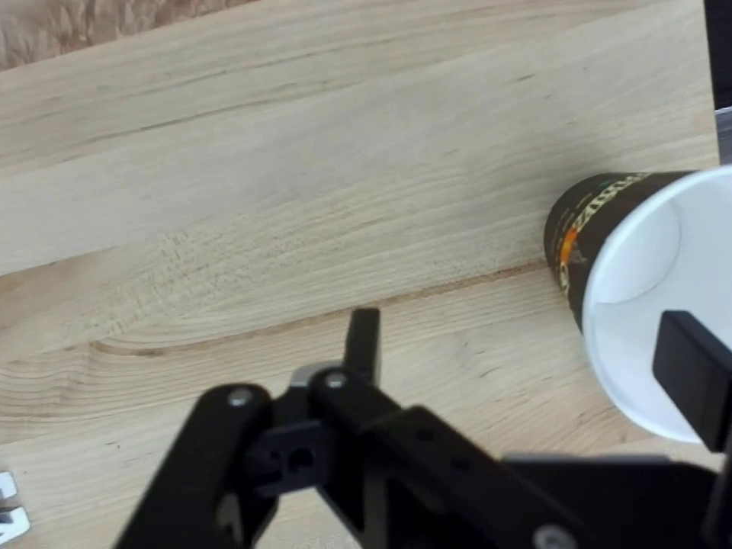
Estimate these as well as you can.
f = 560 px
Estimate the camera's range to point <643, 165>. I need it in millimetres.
249 mm.
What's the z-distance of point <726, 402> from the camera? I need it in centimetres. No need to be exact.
12 cm.
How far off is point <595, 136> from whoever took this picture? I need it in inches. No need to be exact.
10 in.
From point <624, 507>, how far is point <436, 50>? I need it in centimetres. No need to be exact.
21 cm.
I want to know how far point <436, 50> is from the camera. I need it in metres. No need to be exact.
0.24 m.
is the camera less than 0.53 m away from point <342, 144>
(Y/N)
Y.
